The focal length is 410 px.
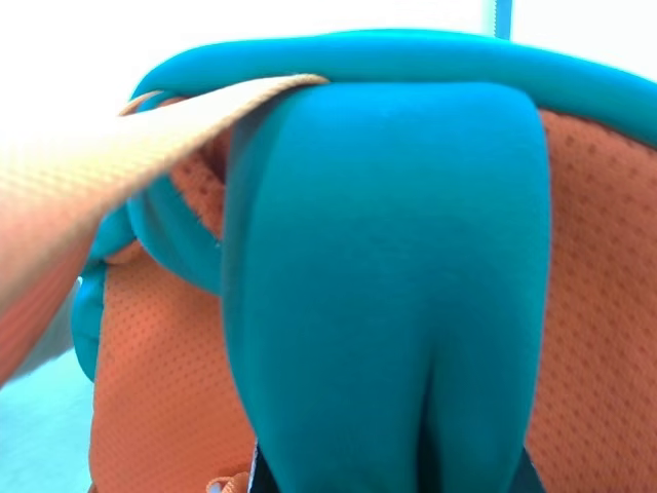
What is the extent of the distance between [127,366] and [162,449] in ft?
0.097

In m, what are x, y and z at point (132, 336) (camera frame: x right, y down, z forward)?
(-0.057, 0.027, 0.121)

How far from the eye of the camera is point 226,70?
0.073m

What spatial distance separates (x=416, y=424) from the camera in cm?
6.0

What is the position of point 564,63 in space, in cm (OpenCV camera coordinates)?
(4.0, -3.0, 6.6)

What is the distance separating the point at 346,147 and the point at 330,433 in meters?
0.042

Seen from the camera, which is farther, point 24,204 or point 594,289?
point 594,289

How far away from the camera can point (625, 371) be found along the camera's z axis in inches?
3.13

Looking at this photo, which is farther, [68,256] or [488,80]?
[68,256]

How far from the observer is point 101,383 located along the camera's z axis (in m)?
0.130

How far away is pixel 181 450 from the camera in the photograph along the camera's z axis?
0.126 metres

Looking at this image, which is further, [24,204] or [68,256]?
[68,256]

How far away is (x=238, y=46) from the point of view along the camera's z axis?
0.072 m

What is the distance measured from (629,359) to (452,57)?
0.067 meters

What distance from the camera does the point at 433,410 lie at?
60 millimetres

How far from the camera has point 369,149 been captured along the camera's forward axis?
0.058m

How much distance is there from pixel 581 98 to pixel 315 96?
1.75 inches

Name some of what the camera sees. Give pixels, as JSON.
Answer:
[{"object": "teal carry handle", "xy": [380, 257]}]
